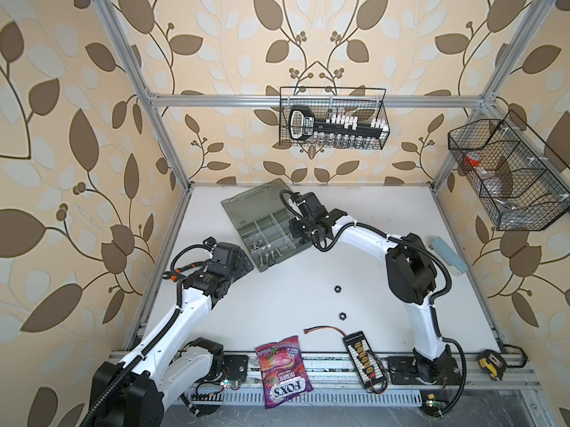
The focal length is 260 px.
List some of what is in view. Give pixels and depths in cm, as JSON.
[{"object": "socket set with ratchet", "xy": [330, 131], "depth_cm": 86.1}, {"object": "purple Fox's candy bag", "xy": [285, 376], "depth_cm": 71.9}, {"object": "black parallel charging board", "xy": [367, 368], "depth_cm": 73.6}, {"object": "yellow tape measure", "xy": [486, 359], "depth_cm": 74.5}, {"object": "red black wire lead", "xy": [305, 330], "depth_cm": 82.3}]
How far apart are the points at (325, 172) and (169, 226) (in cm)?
73.8
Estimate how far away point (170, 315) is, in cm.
49.9
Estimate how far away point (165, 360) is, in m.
0.45
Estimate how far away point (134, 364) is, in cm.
41.3
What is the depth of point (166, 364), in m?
0.45
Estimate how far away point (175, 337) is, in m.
0.47
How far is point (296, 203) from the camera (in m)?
0.78
